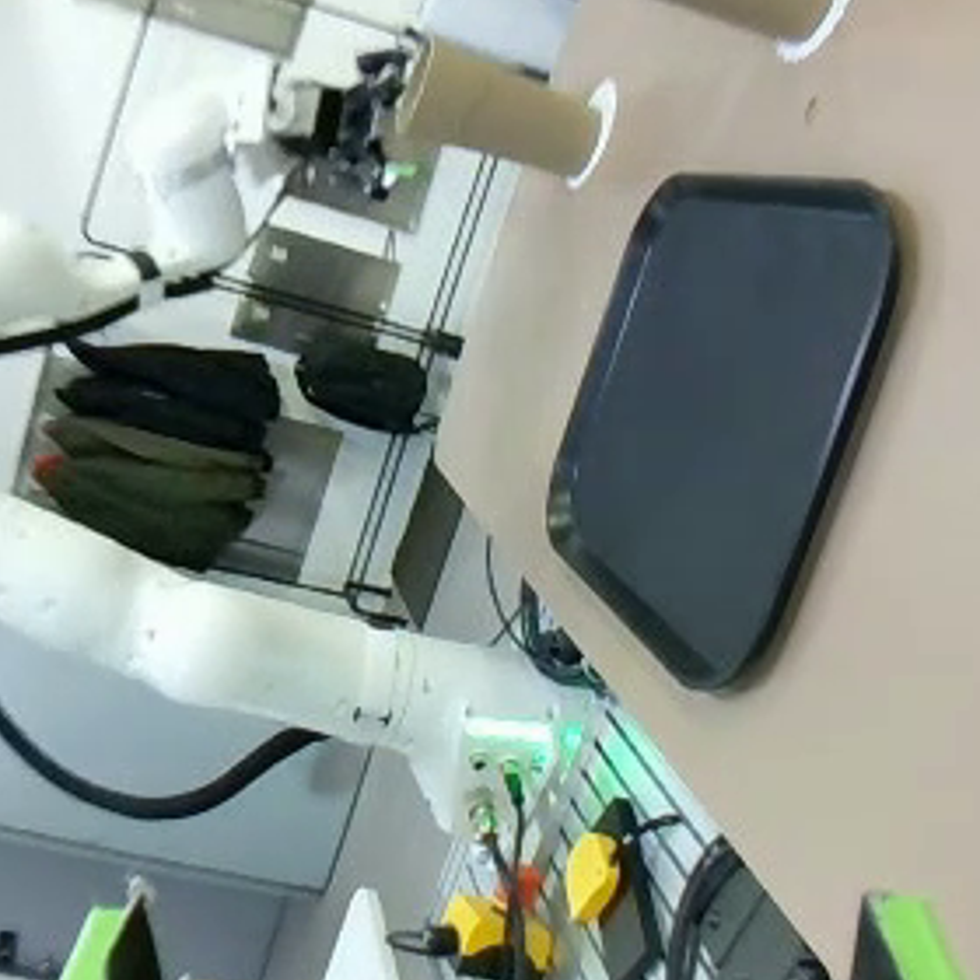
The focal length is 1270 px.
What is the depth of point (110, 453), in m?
3.92
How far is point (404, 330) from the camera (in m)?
4.31
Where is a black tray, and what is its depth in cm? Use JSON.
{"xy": [736, 348], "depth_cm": 68.3}
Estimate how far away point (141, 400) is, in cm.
390.8
